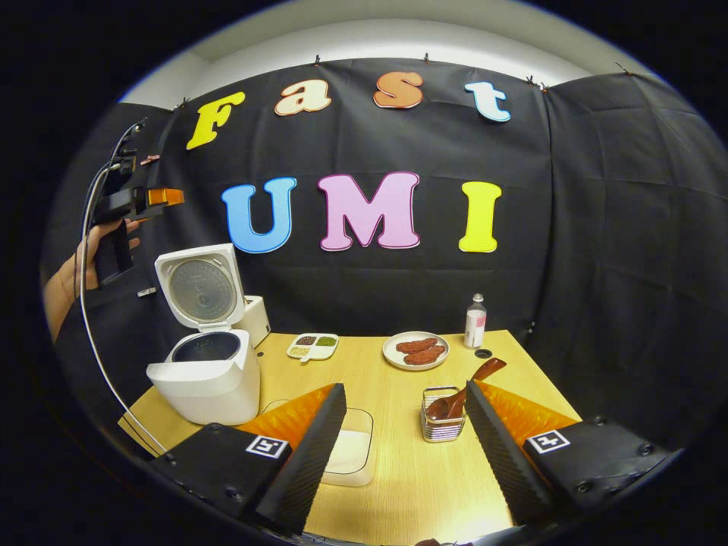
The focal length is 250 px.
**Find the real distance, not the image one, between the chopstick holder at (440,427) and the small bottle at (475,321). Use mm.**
397 mm

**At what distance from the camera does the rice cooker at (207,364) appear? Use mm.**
367 mm

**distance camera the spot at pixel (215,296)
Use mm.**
552 mm

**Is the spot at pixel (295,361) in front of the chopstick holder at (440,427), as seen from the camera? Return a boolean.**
false

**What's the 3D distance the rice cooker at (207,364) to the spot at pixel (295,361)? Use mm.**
351 mm

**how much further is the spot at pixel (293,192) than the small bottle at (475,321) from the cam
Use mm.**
197 mm

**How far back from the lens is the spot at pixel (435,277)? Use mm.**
881 mm

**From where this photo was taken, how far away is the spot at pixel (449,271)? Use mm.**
874 mm

